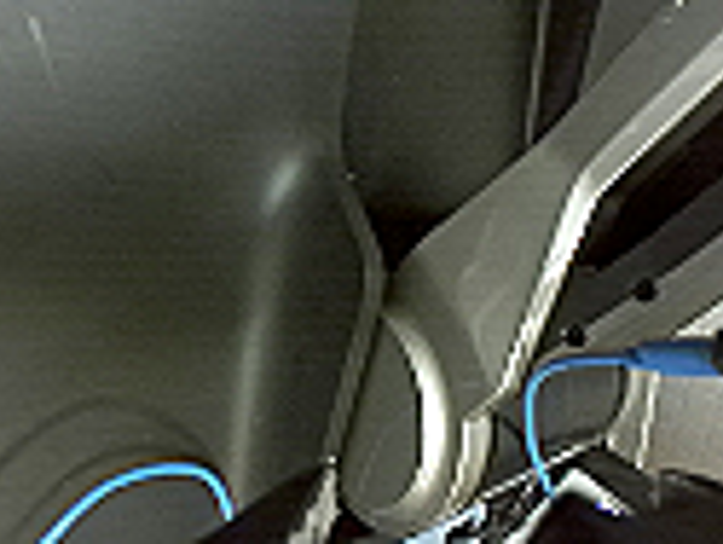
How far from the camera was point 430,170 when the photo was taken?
321 mm

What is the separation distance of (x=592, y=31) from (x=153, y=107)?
11.11 inches

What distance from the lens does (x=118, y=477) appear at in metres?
0.215

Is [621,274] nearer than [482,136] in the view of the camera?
Yes

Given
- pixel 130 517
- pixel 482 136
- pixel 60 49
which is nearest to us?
pixel 60 49

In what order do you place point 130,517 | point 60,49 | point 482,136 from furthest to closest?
point 482,136 → point 130,517 → point 60,49

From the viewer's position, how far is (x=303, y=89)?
0.749ft

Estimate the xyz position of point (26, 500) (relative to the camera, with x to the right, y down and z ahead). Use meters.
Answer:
(-0.131, 0.090, 0.207)

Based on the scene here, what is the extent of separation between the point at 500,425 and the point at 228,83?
185mm

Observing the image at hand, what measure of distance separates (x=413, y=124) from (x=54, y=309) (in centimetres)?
20.4

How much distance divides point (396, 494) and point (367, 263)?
10.7 cm

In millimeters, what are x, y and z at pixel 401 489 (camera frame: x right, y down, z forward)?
(18, 98, 231)

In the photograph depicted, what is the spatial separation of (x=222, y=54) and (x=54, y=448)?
16.8 cm

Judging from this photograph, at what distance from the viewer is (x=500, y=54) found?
322mm

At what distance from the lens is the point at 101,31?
0.596 ft

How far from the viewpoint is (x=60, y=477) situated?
213mm

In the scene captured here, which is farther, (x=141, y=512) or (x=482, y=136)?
(x=482, y=136)

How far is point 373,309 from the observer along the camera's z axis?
0.227 meters

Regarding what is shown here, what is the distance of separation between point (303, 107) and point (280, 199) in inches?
1.64

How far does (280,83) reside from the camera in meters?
0.222

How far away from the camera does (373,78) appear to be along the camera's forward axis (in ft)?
0.915

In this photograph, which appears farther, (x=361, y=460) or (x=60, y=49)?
(x=361, y=460)

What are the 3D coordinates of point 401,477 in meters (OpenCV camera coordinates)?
(0.018, 0.093, 0.231)
